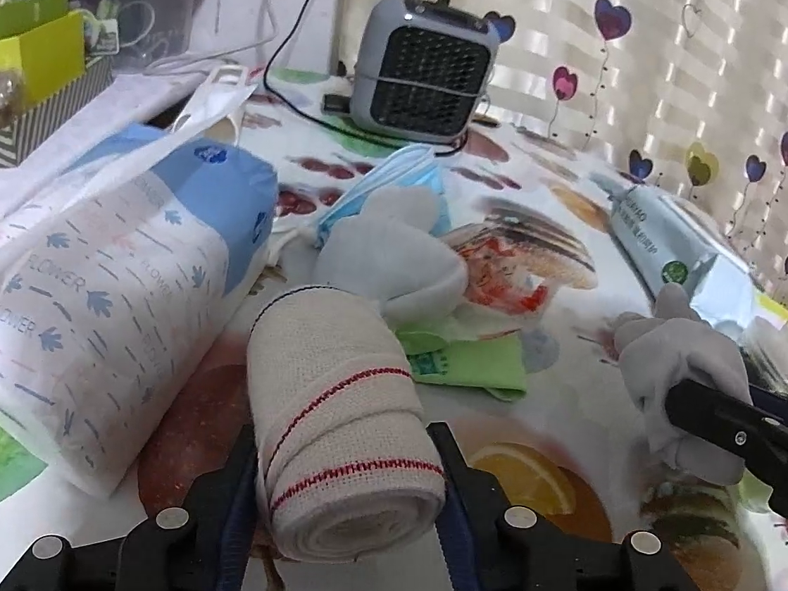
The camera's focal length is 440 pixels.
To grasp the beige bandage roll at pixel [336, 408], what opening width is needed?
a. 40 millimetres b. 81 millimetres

a

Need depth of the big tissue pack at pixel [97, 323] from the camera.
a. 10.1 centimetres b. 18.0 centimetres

a

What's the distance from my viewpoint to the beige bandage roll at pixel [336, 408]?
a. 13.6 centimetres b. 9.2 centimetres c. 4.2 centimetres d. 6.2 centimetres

b

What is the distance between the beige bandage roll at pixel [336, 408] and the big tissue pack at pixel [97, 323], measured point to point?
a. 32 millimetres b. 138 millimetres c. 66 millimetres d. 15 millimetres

c

